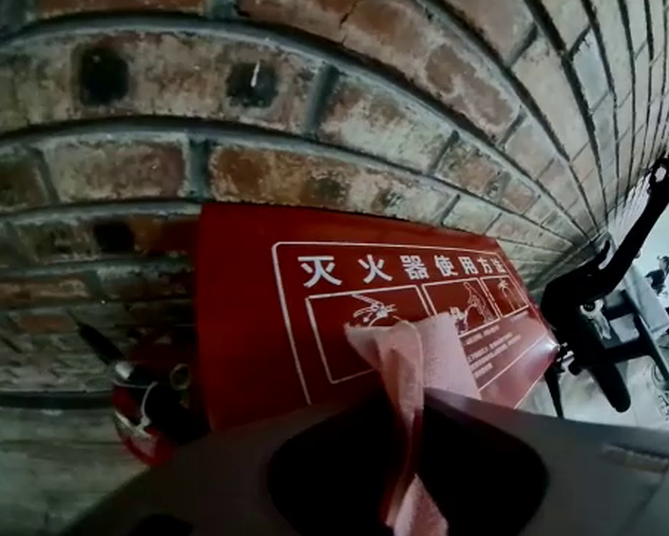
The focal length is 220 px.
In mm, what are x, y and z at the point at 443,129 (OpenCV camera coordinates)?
(86, -121, 157)

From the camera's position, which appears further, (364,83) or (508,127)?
(508,127)

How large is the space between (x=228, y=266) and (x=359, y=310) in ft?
0.251

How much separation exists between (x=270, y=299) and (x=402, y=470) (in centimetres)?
10.6

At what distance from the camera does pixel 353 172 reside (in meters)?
0.177

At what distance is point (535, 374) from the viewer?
0.469ft

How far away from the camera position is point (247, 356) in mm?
97

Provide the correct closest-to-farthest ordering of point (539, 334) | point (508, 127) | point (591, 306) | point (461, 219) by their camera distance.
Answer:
point (508, 127) < point (539, 334) < point (461, 219) < point (591, 306)

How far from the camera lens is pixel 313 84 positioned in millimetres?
119

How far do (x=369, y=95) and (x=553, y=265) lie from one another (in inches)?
43.62

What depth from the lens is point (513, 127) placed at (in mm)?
160

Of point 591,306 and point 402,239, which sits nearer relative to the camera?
point 402,239

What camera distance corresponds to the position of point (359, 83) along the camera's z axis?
12.2 centimetres

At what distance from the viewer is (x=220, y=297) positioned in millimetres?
108

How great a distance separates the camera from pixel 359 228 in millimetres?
173

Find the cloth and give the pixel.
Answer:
(415, 377)

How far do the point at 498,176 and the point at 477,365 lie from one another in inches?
8.82

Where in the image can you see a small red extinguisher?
(148, 412)

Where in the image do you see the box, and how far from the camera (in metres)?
[245, 313], 0.108 metres

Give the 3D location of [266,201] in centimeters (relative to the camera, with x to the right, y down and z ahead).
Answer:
(-5.5, -5.2, 17.8)
